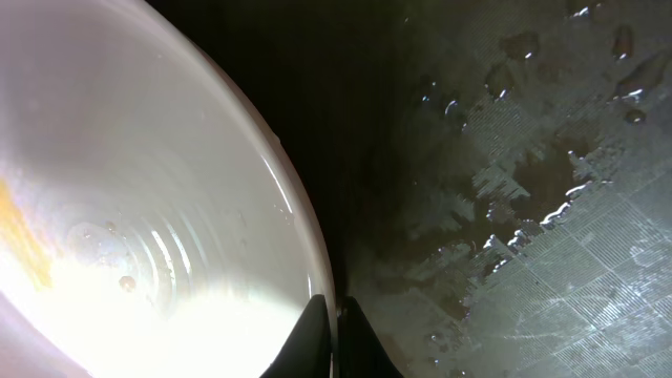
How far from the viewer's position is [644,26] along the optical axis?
64 mm

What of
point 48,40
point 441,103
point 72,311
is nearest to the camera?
point 441,103

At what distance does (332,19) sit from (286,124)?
2.8 cm

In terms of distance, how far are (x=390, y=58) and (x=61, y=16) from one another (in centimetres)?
9.3

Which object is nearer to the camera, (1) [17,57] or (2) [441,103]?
(2) [441,103]

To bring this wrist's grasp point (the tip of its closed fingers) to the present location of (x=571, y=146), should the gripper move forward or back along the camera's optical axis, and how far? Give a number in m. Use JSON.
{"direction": "back", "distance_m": 0.021}

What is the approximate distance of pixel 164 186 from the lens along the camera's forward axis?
10.8 cm

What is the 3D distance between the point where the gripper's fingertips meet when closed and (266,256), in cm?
2.7

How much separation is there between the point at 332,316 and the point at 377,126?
0.058m

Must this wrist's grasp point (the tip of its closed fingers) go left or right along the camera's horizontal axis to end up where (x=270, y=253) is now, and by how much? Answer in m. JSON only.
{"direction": "left", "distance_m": 0.019}

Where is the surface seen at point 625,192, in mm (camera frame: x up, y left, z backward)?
(-1, -64, -74)

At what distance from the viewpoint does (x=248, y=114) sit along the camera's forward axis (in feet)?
0.300

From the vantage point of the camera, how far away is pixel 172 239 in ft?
0.378

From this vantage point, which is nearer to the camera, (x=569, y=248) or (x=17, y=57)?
(x=569, y=248)

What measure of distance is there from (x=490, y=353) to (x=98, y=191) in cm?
13.5

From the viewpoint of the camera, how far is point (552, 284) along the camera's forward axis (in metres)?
0.085

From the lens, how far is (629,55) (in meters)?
0.066

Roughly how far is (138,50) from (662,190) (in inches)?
5.19

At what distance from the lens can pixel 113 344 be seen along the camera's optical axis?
0.462 ft

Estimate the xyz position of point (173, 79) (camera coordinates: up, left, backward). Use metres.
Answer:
(0.030, 0.044, -0.094)

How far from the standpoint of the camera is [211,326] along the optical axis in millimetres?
122

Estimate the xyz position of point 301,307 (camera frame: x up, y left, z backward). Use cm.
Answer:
(-3.8, 1.0, -10.9)

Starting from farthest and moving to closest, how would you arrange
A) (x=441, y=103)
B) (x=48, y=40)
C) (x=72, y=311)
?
(x=72, y=311) > (x=48, y=40) > (x=441, y=103)

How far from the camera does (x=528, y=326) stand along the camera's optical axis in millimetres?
90

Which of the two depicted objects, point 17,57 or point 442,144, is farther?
point 17,57

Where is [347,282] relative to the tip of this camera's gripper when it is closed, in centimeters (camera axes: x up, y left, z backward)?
(0.7, -0.4, -0.6)

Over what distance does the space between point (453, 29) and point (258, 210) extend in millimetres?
69
